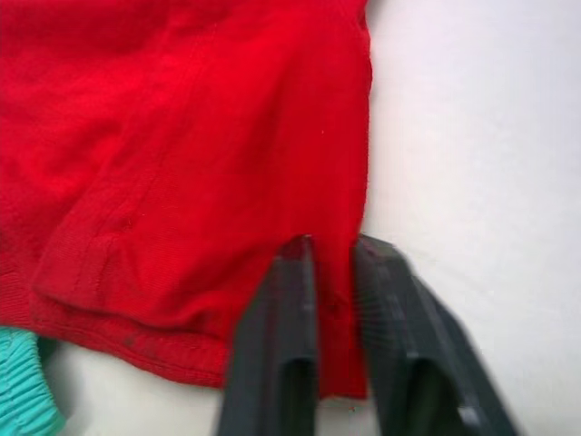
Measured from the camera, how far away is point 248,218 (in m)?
0.104

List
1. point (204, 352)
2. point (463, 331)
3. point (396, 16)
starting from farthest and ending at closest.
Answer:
point (396, 16) → point (204, 352) → point (463, 331)

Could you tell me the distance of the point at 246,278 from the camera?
0.097 metres

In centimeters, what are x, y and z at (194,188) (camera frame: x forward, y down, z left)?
(11.0, -0.9, 3.0)

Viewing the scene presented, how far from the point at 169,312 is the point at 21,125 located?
3.97 inches

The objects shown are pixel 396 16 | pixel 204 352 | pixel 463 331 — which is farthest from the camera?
pixel 396 16

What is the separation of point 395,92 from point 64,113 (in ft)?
0.394

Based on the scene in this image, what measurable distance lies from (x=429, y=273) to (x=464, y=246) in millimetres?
12

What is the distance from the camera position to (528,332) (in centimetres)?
8.7

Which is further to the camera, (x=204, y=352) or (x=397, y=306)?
(x=204, y=352)

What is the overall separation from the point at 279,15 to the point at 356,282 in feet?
0.317

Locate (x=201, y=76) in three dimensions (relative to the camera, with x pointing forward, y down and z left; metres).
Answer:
(0.125, -0.049, 0.032)

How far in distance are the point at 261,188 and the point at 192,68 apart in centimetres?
5.6

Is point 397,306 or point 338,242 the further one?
point 338,242

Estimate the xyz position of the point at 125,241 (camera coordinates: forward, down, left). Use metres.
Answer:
(0.106, 0.007, 0.049)

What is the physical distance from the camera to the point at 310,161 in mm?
105

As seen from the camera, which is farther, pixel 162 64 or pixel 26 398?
pixel 162 64

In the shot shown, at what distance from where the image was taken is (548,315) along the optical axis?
87 mm

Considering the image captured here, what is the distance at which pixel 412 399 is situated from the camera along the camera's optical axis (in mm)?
62

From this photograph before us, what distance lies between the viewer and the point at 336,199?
98 mm

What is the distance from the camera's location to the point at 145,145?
12.0 centimetres

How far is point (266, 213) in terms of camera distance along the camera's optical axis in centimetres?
10.4
